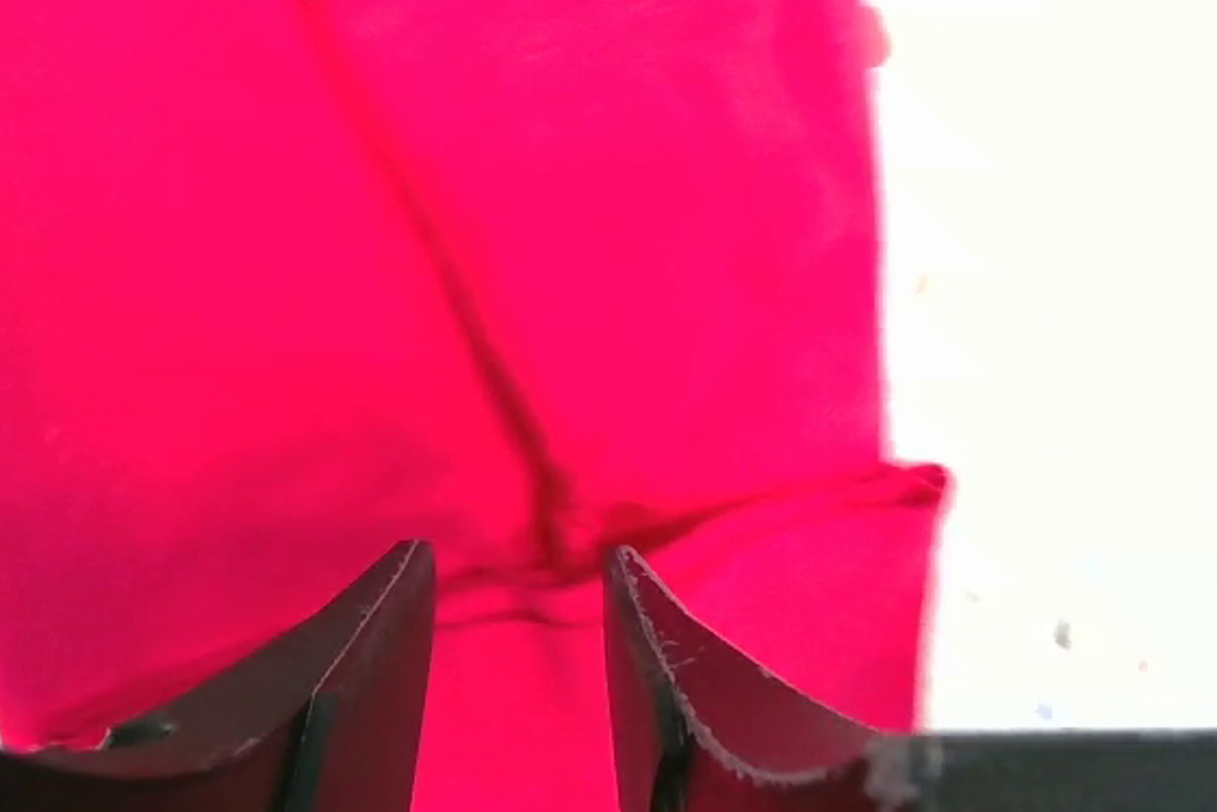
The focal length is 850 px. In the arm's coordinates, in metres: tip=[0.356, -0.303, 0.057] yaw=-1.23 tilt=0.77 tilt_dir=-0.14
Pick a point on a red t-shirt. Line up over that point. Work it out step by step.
Red t-shirt: at (304, 231)
Going straight down, the gripper lands at: (439, 497)
Error right in the picture ≈ -0.027 m
Error up in the picture ≈ 0.057 m
Picture right, in the arm's axes = (cos(yaw), sin(yaw)) = (cos(-1.23), sin(-1.23)) = (0.334, -0.942)
Picture up, in the arm's axes = (-sin(yaw), cos(yaw)) = (0.942, 0.334)
Move = error right · picture right + error up · picture up = -0.027 · (0.334, -0.942) + 0.057 · (0.942, 0.334) = (0.045, 0.044) m
Target = tip + move = (0.356, -0.303) + (0.045, 0.044) = (0.401, -0.259) m
Length of the move = √(0.045² + 0.044²) = 0.063 m
Already lined up (within 0.02 m)? 0.063 ≥ 0.02, so no
